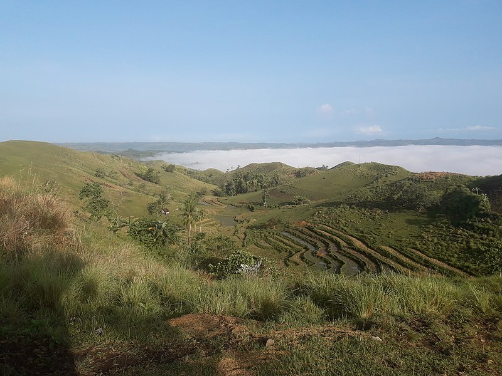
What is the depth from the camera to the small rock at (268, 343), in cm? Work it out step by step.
Opposite edges: (259, 340), (275, 342)
Real size across the line of sight ≈ 23.2 cm
Size in pixels = √((275 − 259)² + (342 − 340)²) = 16 px
Focal length ≈ 280 px
Depth = focal length × real size / size in pixels = 280 × 23.2 / 16 = 406.0 cm
